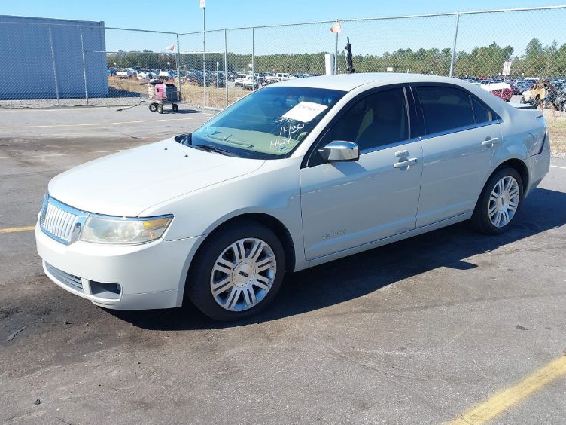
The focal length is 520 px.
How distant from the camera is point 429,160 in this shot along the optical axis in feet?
15.2

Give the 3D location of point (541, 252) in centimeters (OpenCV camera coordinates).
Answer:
(256, 39, 525)

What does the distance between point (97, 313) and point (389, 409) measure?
2.19 meters

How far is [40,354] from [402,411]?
2210 millimetres

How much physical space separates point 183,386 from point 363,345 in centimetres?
121

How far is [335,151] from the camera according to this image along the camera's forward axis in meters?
3.90

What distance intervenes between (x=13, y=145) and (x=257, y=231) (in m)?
9.27

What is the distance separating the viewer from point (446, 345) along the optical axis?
3.48 metres

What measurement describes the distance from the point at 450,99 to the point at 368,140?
1238 millimetres

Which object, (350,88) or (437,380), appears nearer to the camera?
(437,380)

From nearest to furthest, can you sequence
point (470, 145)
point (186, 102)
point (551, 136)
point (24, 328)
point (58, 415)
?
point (58, 415) < point (24, 328) < point (470, 145) < point (551, 136) < point (186, 102)

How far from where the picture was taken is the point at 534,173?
5.82 meters

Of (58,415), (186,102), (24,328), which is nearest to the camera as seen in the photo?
(58,415)

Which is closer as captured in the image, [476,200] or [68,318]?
[68,318]

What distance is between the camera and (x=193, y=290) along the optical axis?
138 inches

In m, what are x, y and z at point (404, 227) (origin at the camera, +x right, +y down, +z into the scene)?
(1.07, 0.13, 4.65)

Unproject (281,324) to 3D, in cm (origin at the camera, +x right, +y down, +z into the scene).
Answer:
(-1, 79, 372)

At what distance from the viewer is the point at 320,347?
11.2 feet

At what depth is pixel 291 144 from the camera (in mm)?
4037

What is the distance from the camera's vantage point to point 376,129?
4422 mm

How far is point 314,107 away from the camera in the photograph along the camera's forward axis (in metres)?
4.30

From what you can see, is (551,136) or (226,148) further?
(551,136)
